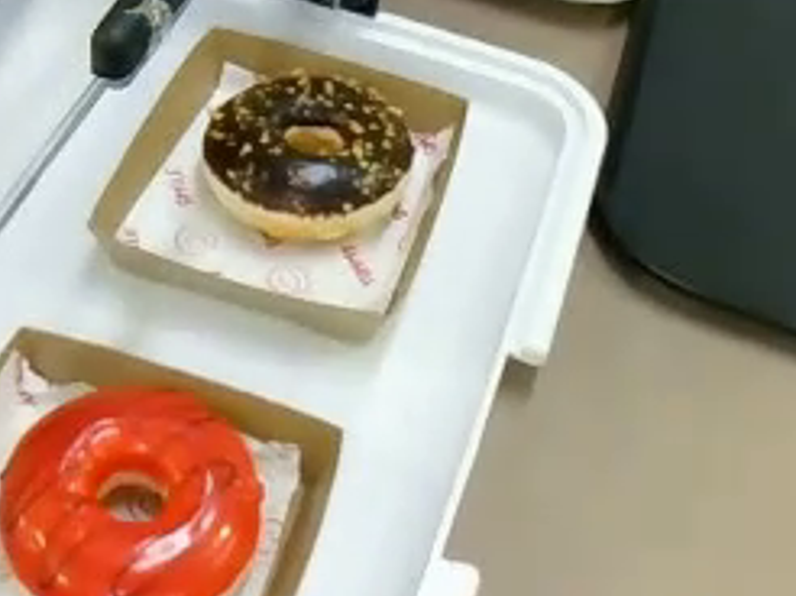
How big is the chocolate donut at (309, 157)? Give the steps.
Actual size: about 9.0 cm
Edges: (205, 155), (412, 155)
Size in the image = 412 - 205 = 207 px
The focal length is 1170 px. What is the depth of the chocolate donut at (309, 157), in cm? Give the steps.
Distance from the camera = focal length * actual size / size in the image = 1170 * 9.0 / 207 = 50.9 cm
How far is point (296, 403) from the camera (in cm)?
46.0
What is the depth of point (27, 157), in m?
0.282
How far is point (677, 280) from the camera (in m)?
0.508
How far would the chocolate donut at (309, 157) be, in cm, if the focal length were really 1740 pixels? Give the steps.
Distance from the camera = focal length * actual size / size in the image = 1740 * 9.0 / 207 = 75.7 cm
